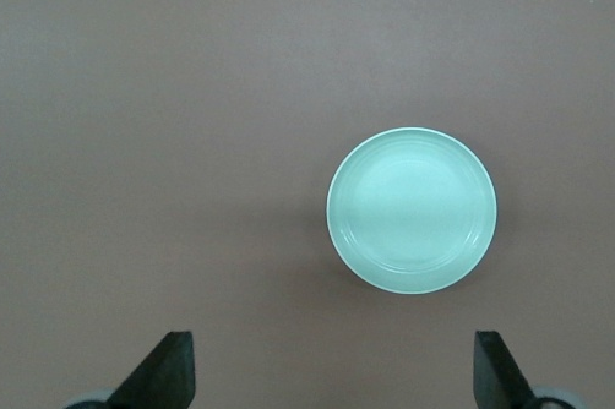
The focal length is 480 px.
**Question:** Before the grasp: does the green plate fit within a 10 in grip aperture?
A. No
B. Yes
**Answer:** B. Yes

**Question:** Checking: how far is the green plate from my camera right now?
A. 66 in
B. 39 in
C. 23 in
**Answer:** C. 23 in

